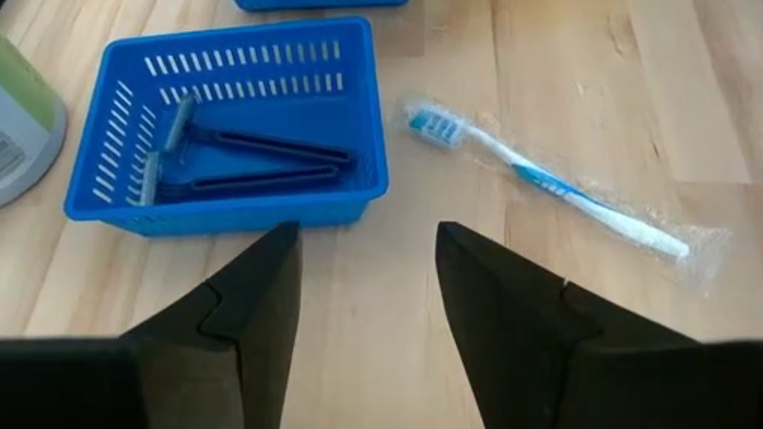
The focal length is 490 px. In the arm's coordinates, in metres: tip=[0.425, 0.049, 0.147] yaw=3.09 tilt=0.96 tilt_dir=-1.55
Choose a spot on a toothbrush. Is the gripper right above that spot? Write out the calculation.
Toothbrush: pixel (441, 127)
Spot straight below the gripper: (381, 381)
Error right in the image ≈ 0.044 m
Error up in the image ≈ 0.137 m
Image right, in the arm's axes = (cos(yaw), sin(yaw)) = (cos(3.09), sin(3.09)) = (-0.999, 0.052)
Image up, in the arm's axes = (-sin(yaw), cos(yaw)) = (-0.052, -0.999)
Move = error right · image right + error up · image up = 0.044 · (-0.999, 0.052) + 0.137 · (-0.052, -0.999) = (-0.051, -0.135) m
Target = tip + move = (0.425, 0.049) + (-0.051, -0.135) = (0.374, -0.086) m
Distance to move = √((-0.051)² + (-0.135)²) = 0.144 m
Lined up (within 0.02 m)? 0.144 ≥ 0.02, so no
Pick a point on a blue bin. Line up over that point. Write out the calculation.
Blue bin: pixel (282, 77)
Spot straight below the gripper: (381, 381)
Error right in the image ≈ -0.050 m
Error up in the image ≈ 0.169 m
Image right, in the arm's axes = (cos(yaw), sin(yaw)) = (cos(3.09), sin(3.09)) = (-0.999, 0.052)
Image up, in the arm's axes = (-sin(yaw), cos(yaw)) = (-0.052, -0.999)
Move = error right · image right + error up · image up = -0.050 · (-0.999, 0.052) + 0.169 · (-0.052, -0.999) = (0.041, -0.171) m
Target = tip + move = (0.425, 0.049) + (0.041, -0.171) = (0.466, -0.122) m
Distance to move = √(0.041² + (-0.171)²) = 0.176 m
Lined up to begin with (within 0.02 m)? 0.176 ≥ 0.02, so no
